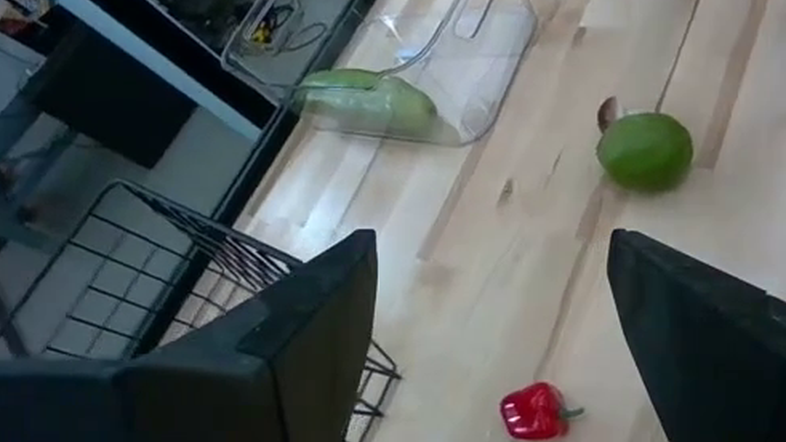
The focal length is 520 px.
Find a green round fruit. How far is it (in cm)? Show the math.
Location: (644, 148)
Opposite edges: (597, 152), (692, 152)
Size in pixels = 692 - 597 = 95 px
Real size ≈ 5.2 cm
Depth = focal length · real size / size in pixels = 520 · 5.2 / 95 = 28.5 cm
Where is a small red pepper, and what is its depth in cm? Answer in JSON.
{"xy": [533, 412], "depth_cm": 26.5}
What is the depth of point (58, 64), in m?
2.204
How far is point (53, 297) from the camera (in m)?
2.374
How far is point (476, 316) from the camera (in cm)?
33.3
